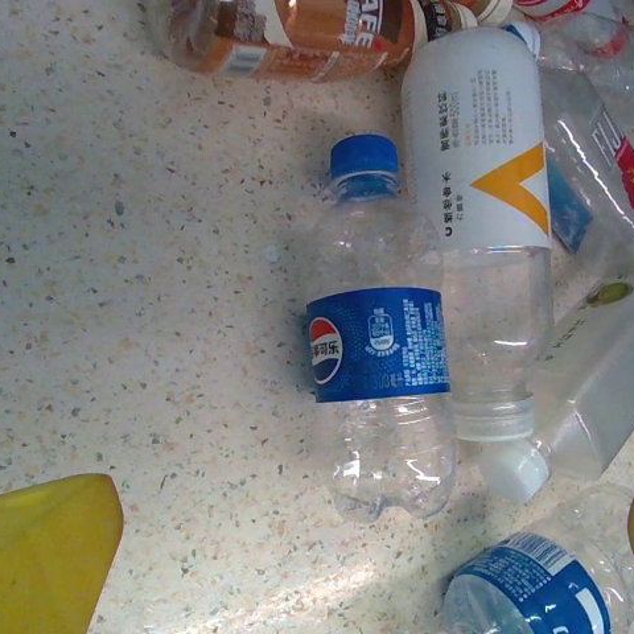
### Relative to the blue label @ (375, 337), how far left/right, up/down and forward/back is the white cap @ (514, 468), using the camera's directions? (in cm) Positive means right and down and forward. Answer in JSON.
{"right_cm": 6.6, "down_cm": 6.3, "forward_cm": 4.8}

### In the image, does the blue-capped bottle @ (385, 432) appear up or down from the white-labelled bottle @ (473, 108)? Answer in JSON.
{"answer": "down"}

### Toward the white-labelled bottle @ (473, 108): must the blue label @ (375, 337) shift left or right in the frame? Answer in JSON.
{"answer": "right"}

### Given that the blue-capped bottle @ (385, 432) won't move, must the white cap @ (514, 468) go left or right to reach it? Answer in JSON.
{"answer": "left"}

